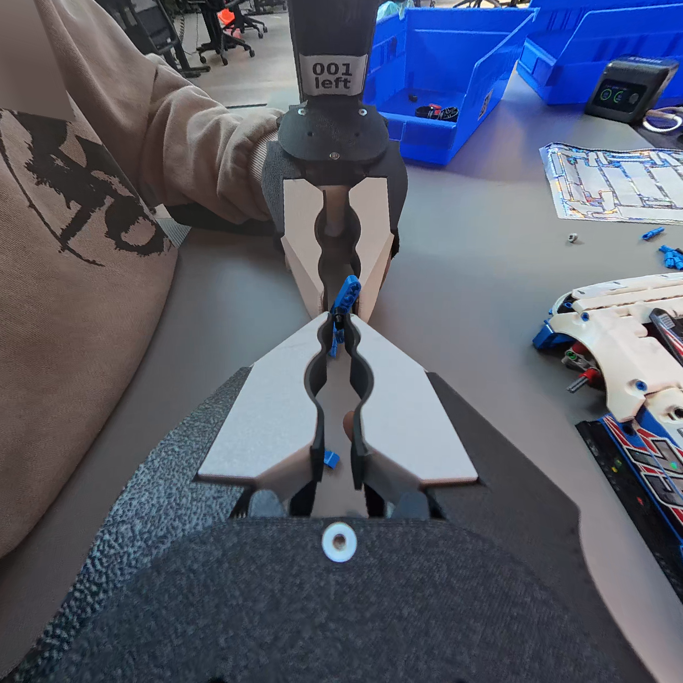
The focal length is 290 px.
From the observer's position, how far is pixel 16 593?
155 mm

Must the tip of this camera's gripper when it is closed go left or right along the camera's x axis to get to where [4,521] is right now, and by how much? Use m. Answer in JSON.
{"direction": "left", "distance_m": 0.177}

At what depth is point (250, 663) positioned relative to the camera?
0.04 metres

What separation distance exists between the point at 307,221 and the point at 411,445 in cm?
14.7

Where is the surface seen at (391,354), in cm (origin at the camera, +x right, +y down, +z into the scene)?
(1.8, 0.5, 10.3)

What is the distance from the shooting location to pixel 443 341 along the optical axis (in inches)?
8.97

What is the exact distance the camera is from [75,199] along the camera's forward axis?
0.21m

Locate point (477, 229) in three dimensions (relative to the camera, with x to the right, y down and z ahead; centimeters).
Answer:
(14.3, -11.8, 30.3)

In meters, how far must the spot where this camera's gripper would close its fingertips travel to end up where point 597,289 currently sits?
0.17

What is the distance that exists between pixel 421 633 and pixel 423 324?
214 millimetres

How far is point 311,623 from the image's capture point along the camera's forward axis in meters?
0.04

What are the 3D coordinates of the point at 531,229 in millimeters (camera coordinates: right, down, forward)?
(196, -116, 296)

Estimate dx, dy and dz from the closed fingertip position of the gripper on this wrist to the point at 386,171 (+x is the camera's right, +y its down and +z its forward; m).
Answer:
(0.029, -0.096, 0.033)

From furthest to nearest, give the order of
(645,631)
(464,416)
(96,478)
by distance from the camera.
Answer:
(96,478) > (645,631) > (464,416)

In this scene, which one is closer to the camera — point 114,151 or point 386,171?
point 386,171

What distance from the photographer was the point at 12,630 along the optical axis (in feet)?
0.48

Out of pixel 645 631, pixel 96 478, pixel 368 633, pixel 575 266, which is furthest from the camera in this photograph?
pixel 575 266

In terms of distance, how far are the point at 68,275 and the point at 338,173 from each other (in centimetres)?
19.6

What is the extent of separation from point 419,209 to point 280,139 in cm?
19.8

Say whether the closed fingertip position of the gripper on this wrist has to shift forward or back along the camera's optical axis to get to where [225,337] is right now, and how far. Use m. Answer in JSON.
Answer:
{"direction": "forward", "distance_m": 0.093}

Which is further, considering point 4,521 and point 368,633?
point 4,521

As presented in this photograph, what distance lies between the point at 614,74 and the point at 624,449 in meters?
0.53

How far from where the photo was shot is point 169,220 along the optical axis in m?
0.36

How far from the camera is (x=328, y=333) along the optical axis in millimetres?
121

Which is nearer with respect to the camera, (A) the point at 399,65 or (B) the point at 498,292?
(B) the point at 498,292

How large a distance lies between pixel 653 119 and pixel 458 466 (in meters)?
0.63

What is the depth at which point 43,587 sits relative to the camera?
156 millimetres
